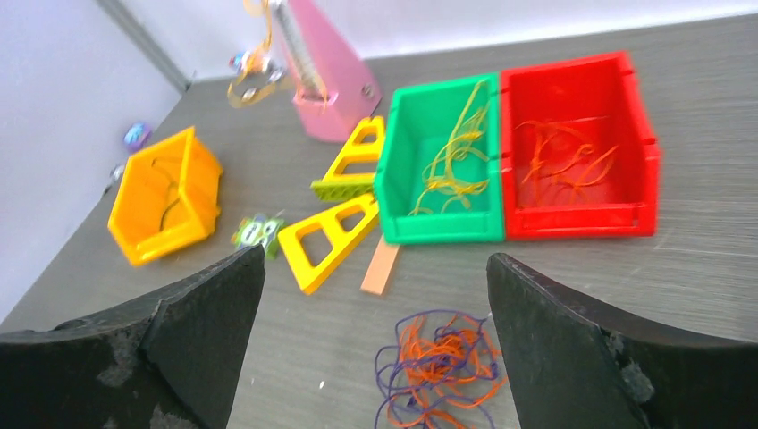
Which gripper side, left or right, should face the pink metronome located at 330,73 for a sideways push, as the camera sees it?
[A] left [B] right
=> [A]
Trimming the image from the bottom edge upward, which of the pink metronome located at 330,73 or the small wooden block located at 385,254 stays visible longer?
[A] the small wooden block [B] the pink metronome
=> [B]
